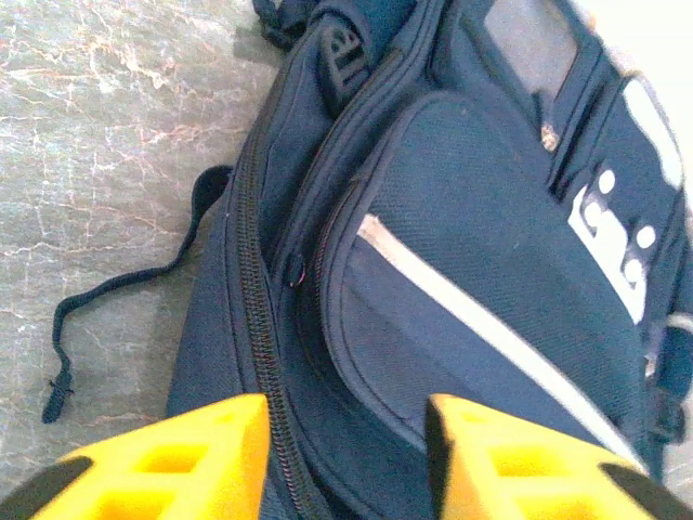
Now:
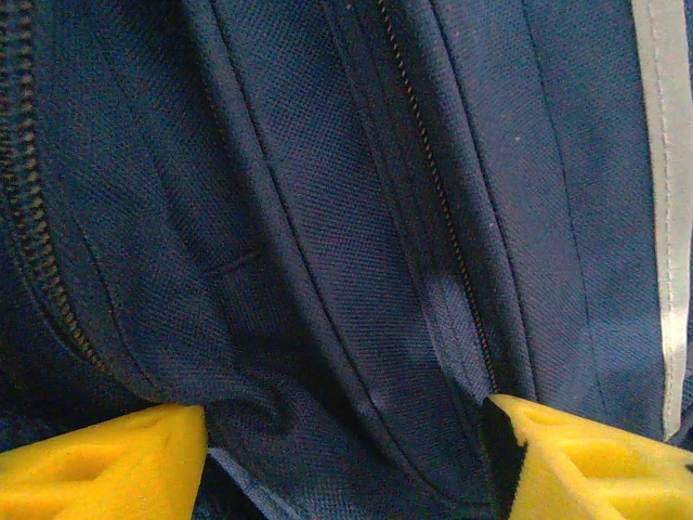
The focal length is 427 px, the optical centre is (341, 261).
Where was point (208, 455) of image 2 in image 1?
on the gripper
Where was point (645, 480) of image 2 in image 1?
on the gripper
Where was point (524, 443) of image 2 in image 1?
on the gripper
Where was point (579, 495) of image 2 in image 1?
on the gripper
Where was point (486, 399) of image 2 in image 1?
on the gripper
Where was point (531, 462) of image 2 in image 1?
on the gripper
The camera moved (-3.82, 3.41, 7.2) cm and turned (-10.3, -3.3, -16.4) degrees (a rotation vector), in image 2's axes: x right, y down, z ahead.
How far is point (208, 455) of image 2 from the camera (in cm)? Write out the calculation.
Match in image 1: it moves with the camera, so can't triangulate
Depth by eye ~ 9.2 cm
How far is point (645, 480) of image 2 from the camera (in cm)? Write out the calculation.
Match in image 1: it moves with the camera, so can't triangulate
Depth by eye ~ 5.9 cm
